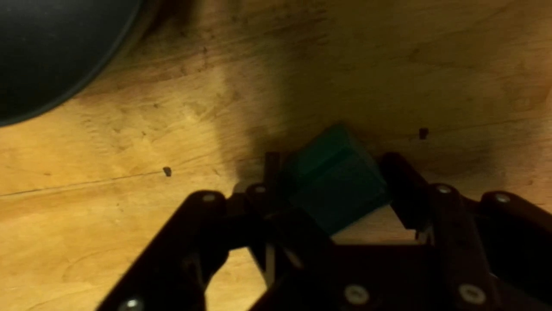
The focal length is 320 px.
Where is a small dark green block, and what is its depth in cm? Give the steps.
Location: (330, 179)
Endpoints: (305, 146), (359, 217)
Size in the image = √((359 - 305)² + (217 - 146)²) = 89 px
Physical size ≈ 4.1 cm
Distance = focal length · physical size / size in the image = 320 · 4.1 / 89 = 14.7 cm
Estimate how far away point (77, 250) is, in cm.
21.2
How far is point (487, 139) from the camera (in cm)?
15.4
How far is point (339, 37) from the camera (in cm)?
14.2
